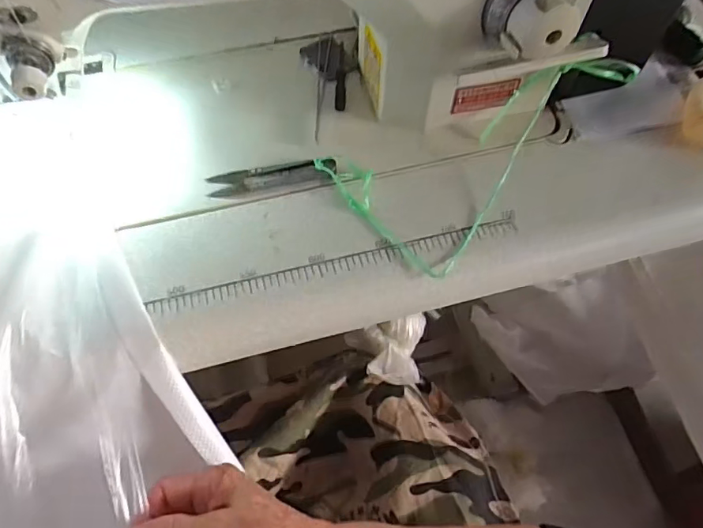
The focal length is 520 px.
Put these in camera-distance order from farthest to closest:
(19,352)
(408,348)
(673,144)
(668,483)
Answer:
(668,483) → (408,348) → (673,144) → (19,352)

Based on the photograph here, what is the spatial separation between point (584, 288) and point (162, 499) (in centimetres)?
75.9

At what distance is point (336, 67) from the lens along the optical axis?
0.45m

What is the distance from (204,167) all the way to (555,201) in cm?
27.0

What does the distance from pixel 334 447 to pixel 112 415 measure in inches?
9.01

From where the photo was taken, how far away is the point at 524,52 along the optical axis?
0.34 m

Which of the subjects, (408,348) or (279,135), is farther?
(408,348)

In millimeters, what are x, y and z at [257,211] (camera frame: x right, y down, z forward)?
(-70, -39, 383)

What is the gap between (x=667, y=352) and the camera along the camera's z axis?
0.52 meters

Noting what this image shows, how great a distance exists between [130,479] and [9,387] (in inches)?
3.74

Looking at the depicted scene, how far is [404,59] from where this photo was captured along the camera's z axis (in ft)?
1.22

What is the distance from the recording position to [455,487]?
439mm

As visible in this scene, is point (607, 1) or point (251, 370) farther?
point (251, 370)

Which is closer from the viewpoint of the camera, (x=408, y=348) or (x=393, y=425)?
(x=393, y=425)

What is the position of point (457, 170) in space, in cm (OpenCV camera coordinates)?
(8.3, -7.3, 40.2)

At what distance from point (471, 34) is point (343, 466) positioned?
38.2 cm

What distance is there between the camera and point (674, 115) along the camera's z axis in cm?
41.4

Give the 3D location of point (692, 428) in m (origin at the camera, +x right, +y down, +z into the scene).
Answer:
(0.326, 0.157, 0.494)

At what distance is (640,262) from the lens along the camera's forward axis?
0.55 m

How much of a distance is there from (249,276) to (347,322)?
0.08 m

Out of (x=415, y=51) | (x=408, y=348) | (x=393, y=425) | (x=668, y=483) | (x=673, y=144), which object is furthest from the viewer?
(x=668, y=483)

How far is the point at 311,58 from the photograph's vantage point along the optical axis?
1.504ft

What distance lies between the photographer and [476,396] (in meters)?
0.90
